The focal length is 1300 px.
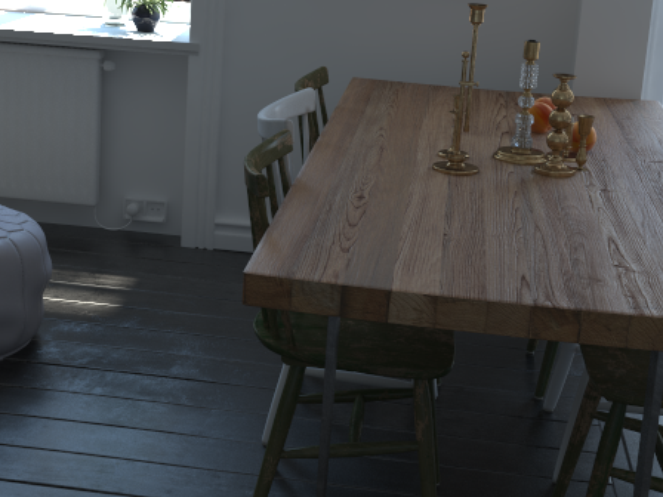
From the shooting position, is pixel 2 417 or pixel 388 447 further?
pixel 2 417

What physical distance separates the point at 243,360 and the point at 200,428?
1.60 ft

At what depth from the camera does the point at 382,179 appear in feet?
10.1

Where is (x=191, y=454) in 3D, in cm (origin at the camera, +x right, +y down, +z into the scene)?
(-34, 51, 322)

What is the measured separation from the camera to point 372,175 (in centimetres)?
310

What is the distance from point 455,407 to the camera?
11.9 feet

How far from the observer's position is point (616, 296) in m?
2.35

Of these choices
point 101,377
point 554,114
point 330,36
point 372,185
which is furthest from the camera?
point 330,36

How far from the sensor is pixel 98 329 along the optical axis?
398 centimetres

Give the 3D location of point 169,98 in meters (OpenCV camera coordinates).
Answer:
(-0.61, -0.56, 4.84)

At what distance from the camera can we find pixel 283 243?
250cm

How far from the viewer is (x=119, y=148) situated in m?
4.92

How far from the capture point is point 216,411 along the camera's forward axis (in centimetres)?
347

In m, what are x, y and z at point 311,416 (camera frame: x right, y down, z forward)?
(-0.05, 0.44, 3.49)

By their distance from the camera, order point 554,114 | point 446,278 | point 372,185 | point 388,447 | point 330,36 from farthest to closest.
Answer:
point 330,36, point 554,114, point 372,185, point 388,447, point 446,278

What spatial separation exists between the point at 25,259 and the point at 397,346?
1328 mm

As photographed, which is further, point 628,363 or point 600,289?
point 628,363

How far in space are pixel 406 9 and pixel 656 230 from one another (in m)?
1.97

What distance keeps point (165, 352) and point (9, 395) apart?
0.53 metres

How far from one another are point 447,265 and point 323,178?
65 cm

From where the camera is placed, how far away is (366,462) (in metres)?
3.26

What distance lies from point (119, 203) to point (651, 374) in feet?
9.62

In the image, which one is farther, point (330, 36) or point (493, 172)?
point (330, 36)
